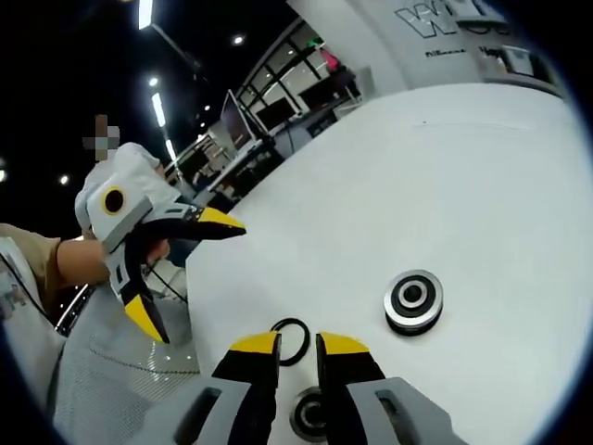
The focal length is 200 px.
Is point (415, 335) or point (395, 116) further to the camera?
point (395, 116)

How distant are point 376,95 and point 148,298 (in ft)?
6.98

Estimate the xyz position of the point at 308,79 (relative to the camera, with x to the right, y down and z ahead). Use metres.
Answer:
(0.159, -2.651, 2.540)

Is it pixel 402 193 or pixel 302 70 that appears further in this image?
pixel 302 70

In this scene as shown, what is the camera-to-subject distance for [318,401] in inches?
3.44

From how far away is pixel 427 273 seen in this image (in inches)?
4.36

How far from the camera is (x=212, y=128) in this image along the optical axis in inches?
145.90

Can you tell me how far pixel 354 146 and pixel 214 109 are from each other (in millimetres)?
4447

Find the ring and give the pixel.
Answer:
(289, 340)

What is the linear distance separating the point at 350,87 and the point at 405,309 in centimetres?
234.8

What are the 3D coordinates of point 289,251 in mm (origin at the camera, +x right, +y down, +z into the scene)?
(-12, 21, 257)

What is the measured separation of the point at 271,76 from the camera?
285.3 centimetres

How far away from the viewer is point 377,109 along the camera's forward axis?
0.58 m

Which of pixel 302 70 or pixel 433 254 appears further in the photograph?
pixel 302 70

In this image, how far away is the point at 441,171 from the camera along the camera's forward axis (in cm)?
19.0

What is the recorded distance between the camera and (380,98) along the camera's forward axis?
748mm

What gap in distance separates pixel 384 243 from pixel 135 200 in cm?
26.1

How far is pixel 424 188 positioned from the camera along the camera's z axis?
190 mm
